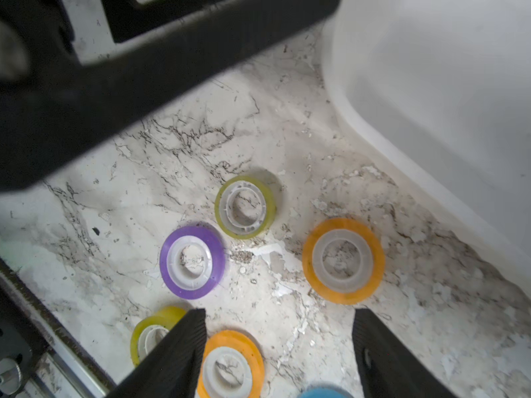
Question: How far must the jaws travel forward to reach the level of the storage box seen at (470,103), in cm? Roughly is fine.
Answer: 9 centimetres

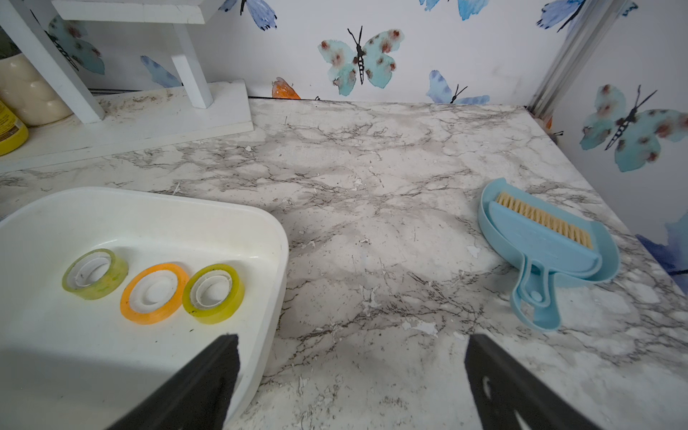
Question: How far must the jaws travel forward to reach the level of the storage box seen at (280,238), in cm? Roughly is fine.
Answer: 11 centimetres

